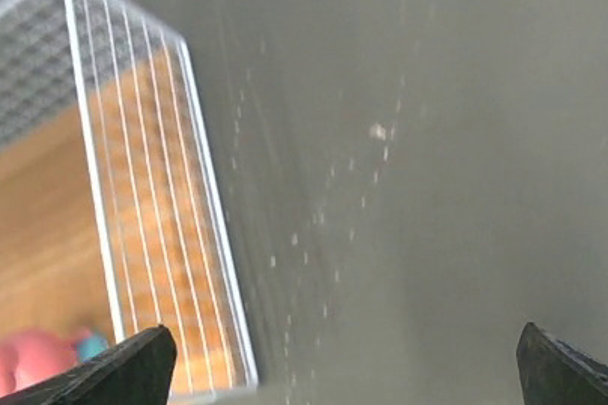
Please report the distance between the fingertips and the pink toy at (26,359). Approximately 195 mm.
